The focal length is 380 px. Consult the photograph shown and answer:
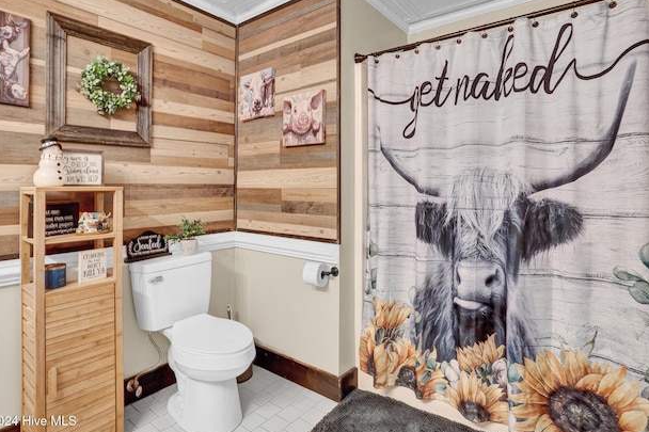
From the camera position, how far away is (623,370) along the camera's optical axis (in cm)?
155

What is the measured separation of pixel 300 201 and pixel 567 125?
1388 mm

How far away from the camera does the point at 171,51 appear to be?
2.27 m

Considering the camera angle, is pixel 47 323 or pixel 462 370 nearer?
pixel 47 323

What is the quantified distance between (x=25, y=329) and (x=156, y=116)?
1268mm

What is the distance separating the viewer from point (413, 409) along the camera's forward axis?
209 cm

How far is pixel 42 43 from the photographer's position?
5.78ft

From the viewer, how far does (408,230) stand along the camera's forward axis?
81.4 inches

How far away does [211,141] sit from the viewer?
2507 millimetres

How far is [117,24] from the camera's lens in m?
2.03

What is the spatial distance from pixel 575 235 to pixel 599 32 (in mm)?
835

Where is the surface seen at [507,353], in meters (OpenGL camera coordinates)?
(0.85, -0.64, -1.76)

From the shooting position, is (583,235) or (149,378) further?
(149,378)

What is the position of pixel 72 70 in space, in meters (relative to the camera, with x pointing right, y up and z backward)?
(-1.26, 0.73, -1.86)

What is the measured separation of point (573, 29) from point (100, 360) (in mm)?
2541

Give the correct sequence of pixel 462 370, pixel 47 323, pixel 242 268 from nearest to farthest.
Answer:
pixel 47 323 < pixel 462 370 < pixel 242 268

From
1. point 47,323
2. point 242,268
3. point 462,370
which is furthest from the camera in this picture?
point 242,268

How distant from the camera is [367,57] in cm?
215

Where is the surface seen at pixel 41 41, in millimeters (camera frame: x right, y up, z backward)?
(-1338, 827, -1758)

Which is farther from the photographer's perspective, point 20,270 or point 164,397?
point 164,397

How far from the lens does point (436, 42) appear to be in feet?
6.39

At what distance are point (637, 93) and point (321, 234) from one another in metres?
1.55

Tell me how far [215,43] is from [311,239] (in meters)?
1.47
